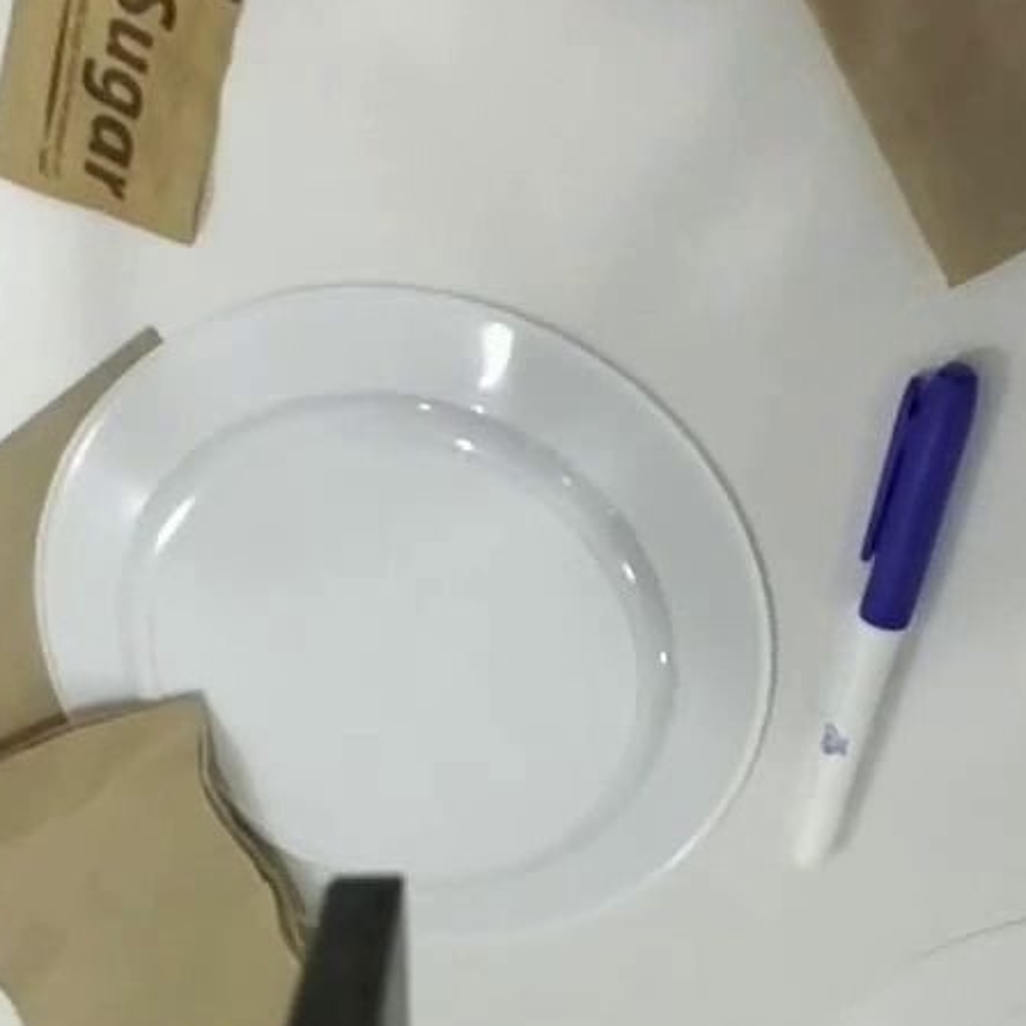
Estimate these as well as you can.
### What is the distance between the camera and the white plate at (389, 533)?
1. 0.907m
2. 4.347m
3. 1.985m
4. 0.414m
4.

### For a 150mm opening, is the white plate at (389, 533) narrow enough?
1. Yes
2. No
2.

